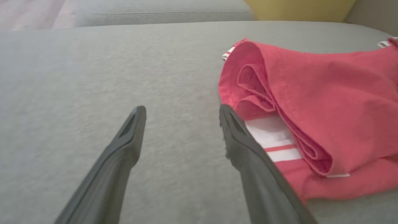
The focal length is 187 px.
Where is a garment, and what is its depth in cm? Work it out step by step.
Position in the image: (337, 101)
Edge pixels: (321, 53), (321, 198)
Size in the image = 198 - 53 = 145 px
Physical size: about 11.5 cm
Depth = focal length * physical size / size in the image = 187 * 11.5 / 145 = 14.8 cm
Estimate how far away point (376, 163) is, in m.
0.146
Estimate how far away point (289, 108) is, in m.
0.147
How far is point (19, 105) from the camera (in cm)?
16.9
